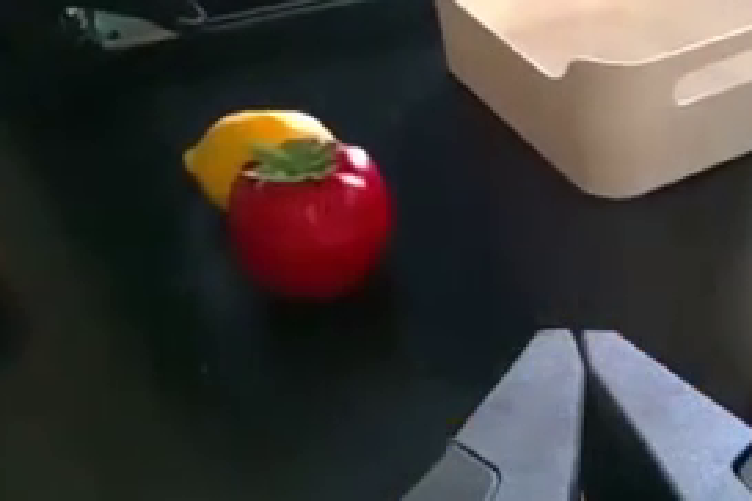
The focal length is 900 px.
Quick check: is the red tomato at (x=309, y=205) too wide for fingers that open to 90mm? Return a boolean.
False
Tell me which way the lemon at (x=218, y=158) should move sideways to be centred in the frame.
Right
